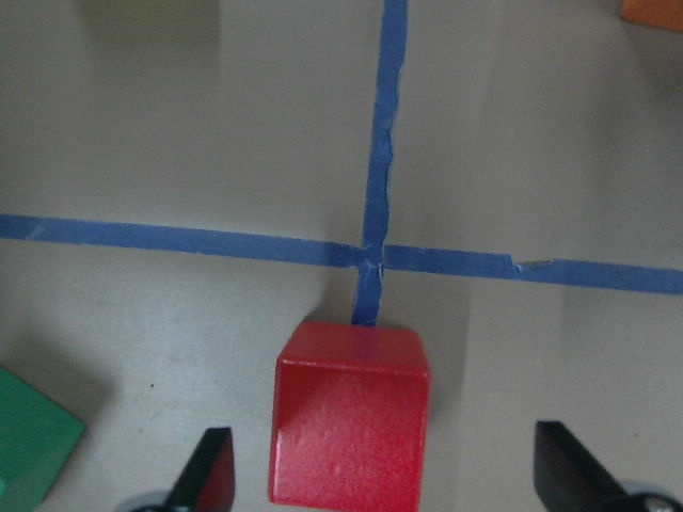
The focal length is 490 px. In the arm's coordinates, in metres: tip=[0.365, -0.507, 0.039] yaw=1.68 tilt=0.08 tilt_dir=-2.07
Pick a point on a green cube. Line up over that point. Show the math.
Green cube: pixel (38, 432)
Where the gripper would land: (381, 438)
Offset right in the picture ≈ -0.133 m
Offset up in the picture ≈ -0.010 m
Picture right, in the arm's axes = (cos(yaw), sin(yaw)) = (cos(1.68), sin(1.68)) = (-0.109, 0.994)
Picture up, in the arm's axes = (-sin(yaw), cos(yaw)) = (-0.994, -0.109)
Move = offset right * picture right + offset up * picture up = -0.133 * (-0.109, 0.994) + (-0.010) * (-0.994, -0.109) = (0.024, -0.131) m
Target = tip + move = (0.365, -0.507) + (0.024, -0.131) = (0.389, -0.638) m
Length of the move = sqrt(0.024^2 + (-0.131)^2) = 0.133 m
Lined up before the move (within 0.02 m)? 0.133 >= 0.02, so no
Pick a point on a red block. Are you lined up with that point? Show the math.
Red block: pixel (352, 384)
Where the gripper would land: (381, 438)
Offset right in the picture ≈ -0.009 m
Offset up in the picture ≈ 0.019 m
Picture right, in the arm's axes = (cos(yaw), sin(yaw)) = (cos(1.68), sin(1.68)) = (-0.109, 0.994)
Picture up, in the arm's axes = (-sin(yaw), cos(yaw)) = (-0.994, -0.109)
Move = offset right * picture right + offset up * picture up = -0.009 * (-0.109, 0.994) + 0.019 * (-0.994, -0.109) = (-0.018, -0.011) m
Target = tip + move = (0.365, -0.507) + (-0.018, -0.011) = (0.347, -0.518) m
Length of the move = sqrt((-0.018)^2 + (-0.011)^2) = 0.021 m
Lined up (within 0.02 m)? 0.021 >= 0.02, so no
